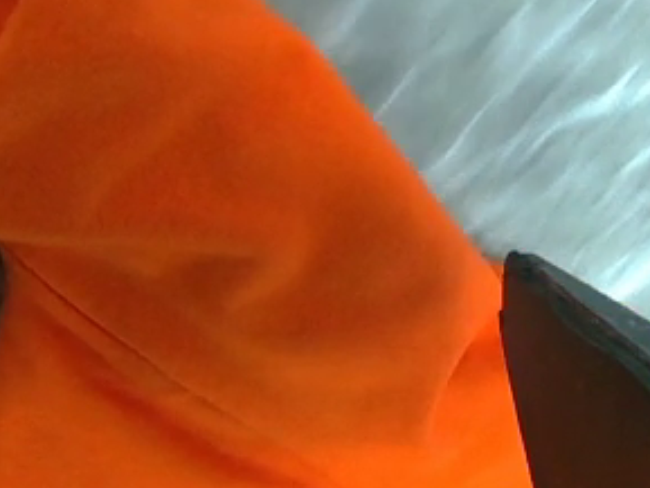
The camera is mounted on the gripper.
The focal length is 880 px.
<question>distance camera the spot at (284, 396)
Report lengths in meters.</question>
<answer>0.172 m</answer>
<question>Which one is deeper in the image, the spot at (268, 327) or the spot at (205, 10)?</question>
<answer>the spot at (268, 327)</answer>
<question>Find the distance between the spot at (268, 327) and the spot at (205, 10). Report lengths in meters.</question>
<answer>0.059 m</answer>
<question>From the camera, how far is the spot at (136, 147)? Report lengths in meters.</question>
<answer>0.137 m</answer>
